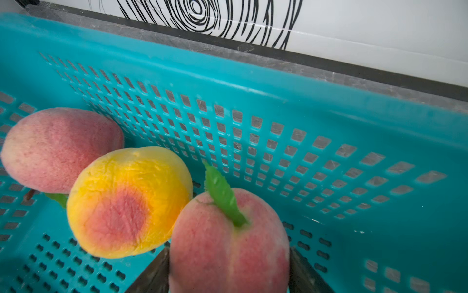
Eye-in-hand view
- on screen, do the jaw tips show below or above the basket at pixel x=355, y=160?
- Below.
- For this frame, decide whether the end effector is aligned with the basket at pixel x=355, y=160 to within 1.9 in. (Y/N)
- N.
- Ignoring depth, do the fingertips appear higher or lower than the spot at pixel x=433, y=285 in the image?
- Higher.
